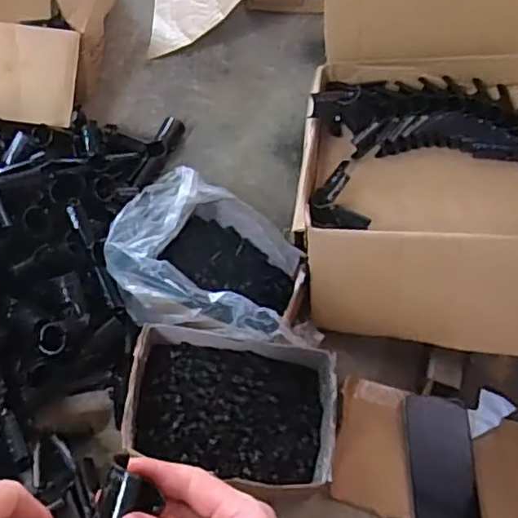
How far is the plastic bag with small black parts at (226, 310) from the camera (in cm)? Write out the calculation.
Endpoints: (103, 252), (302, 252)
Real span ≈ 23.6 cm
Apparent span = 302 − 103 = 199 px
Focal length ≈ 640 px
Distance from the camera = focal length × real span / apparent span = 640 × 23.6 / 199 = 75.9 cm
